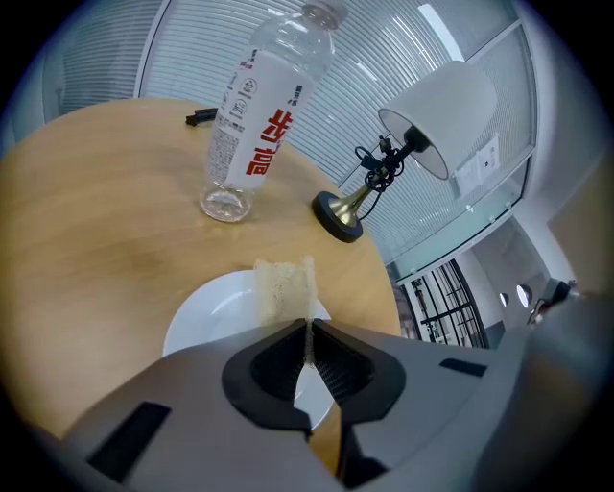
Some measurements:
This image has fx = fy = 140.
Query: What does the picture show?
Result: A gripper reaches toward a pale, thin piece of material over a plate on a table, with a bottle and a lamp nearby.
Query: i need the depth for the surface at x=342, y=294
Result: around 204 millimeters
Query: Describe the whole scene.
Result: A gripper is at a wooden-looking table, close to a plate with a pale, flat piece on it. A clear plastic bottle and a small lamp stand further back. Behind them is a ribbed, pale wall or partition, and the view is curved by a wide-angle lens.
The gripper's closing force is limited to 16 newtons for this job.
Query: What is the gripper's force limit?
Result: The closing force is limited to 16 newtons.
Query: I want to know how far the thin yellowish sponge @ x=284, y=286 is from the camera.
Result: around 128 millimeters
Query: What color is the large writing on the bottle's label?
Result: Red
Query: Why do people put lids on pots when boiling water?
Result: A lid keeps heat in, so the water boils sooner.
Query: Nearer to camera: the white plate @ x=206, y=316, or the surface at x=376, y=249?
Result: the white plate @ x=206, y=316
